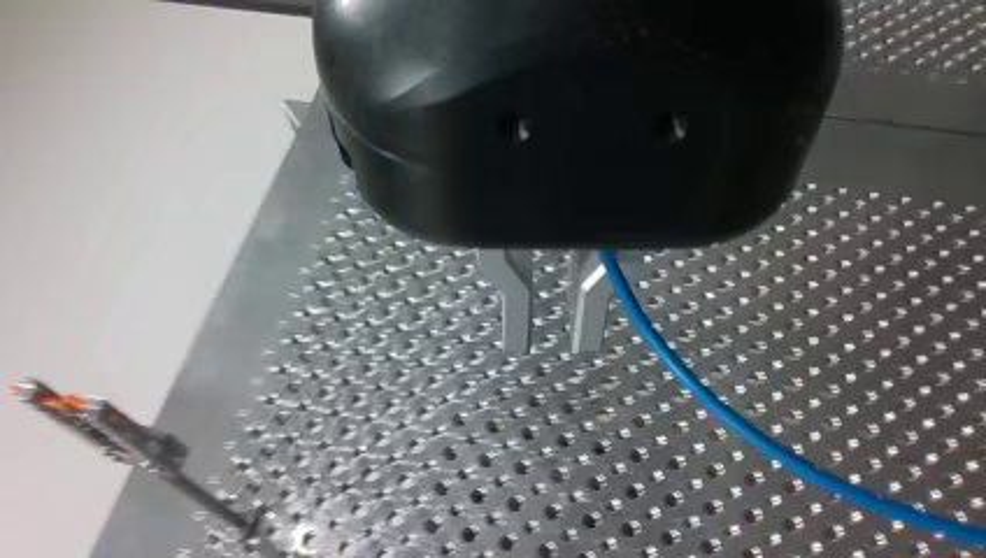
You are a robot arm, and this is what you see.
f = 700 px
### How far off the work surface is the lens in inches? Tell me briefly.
It's 14.6 in up.

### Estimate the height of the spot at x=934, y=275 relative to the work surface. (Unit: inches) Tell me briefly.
It's 0.0 in up.

